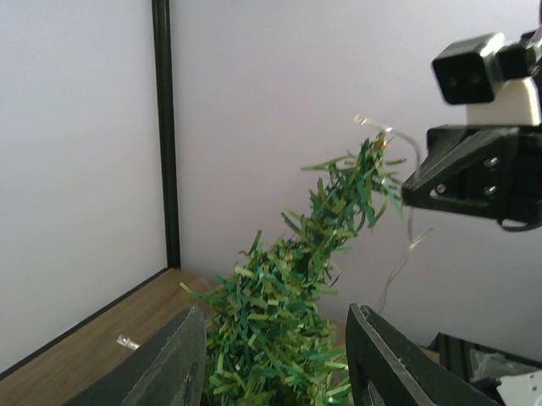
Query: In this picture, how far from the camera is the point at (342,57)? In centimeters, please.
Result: 66.0cm
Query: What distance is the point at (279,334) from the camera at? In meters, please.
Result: 0.143m
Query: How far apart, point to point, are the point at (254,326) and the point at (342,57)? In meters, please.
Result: 0.645m
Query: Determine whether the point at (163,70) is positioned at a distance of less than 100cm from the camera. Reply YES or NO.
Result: YES
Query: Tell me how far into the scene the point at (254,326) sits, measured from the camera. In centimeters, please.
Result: 13.5cm
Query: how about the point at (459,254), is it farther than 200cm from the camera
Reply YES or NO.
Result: NO
